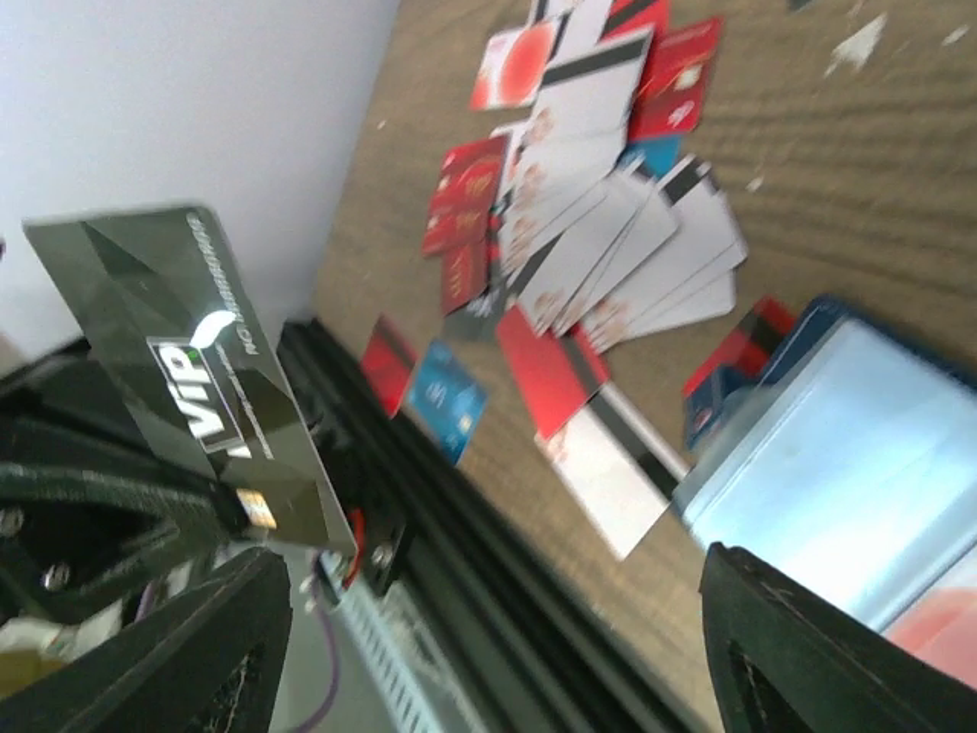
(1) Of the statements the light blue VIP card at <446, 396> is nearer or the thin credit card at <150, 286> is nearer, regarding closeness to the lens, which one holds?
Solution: The thin credit card is nearer.
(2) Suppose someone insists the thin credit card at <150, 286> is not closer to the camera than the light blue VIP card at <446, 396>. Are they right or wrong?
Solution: Wrong.
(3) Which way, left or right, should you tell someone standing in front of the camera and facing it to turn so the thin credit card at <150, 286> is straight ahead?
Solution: Right.
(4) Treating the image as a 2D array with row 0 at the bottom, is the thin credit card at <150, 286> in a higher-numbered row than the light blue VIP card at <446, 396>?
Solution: Yes.
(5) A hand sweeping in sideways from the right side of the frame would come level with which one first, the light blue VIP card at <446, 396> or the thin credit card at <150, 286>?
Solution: The light blue VIP card.
